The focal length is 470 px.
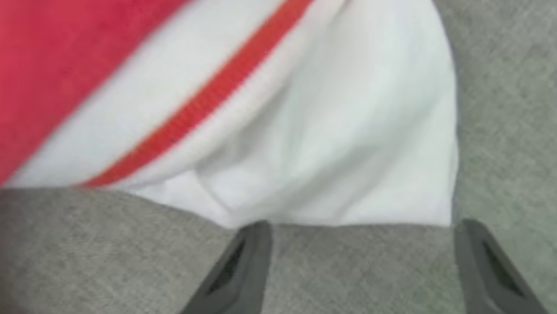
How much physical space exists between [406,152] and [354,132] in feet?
0.05

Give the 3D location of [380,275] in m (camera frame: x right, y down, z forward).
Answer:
(0.025, 0.030, 0.111)

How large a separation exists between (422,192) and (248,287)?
42mm

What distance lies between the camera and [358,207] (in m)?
0.10

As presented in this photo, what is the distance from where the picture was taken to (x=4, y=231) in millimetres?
123

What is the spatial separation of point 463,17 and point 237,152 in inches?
2.53

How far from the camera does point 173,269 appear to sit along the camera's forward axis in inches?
4.62

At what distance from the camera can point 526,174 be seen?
106mm

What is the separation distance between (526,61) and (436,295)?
0.06m

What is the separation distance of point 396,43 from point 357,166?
25mm

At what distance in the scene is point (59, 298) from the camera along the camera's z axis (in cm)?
12.2

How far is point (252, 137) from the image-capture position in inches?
3.30

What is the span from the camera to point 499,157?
0.350 feet

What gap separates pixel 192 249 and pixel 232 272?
0.03m

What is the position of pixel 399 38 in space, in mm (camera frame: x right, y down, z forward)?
(23, -23, 88)

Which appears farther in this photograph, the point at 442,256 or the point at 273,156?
the point at 442,256

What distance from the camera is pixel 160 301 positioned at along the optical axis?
0.12 m

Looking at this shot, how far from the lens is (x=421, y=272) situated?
109mm

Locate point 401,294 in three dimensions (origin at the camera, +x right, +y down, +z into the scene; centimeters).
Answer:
(3.1, 3.5, 11.0)

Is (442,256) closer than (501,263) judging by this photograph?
No

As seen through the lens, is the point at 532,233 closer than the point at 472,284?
No
